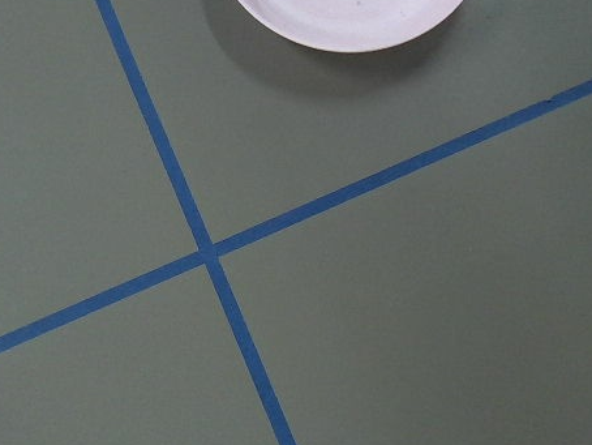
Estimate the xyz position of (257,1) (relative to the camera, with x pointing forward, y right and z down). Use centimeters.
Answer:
(44.5, -2.8, -16.2)

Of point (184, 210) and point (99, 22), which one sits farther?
point (99, 22)

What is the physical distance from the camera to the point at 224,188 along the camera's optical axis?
431mm

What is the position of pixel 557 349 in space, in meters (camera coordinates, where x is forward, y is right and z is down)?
(0.403, 0.176, 0.085)

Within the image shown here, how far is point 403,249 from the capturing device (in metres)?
0.419

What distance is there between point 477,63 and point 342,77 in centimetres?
10.1

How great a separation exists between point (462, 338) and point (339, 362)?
84 mm

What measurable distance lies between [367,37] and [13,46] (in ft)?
0.861

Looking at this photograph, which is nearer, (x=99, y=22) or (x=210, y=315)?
(x=210, y=315)

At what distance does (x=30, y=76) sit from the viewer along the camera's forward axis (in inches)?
17.79

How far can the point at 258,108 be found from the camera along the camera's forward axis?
0.442m

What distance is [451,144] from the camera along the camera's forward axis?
43.3 centimetres

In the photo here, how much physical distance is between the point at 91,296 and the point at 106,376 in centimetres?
5.4

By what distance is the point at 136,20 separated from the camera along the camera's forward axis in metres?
0.458

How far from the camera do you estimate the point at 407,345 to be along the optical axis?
406mm

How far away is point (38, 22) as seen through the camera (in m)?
0.460

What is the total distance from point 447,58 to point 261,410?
0.933 ft

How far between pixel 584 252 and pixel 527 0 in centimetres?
19.5

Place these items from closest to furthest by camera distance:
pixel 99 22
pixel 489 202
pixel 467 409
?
1. pixel 467 409
2. pixel 489 202
3. pixel 99 22

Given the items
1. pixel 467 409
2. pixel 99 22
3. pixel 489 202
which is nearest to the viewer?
pixel 467 409

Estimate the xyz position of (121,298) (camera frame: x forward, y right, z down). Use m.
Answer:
(0.418, -0.119, 0.052)

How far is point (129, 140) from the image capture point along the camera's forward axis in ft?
1.444

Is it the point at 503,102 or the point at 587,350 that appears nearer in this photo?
the point at 587,350
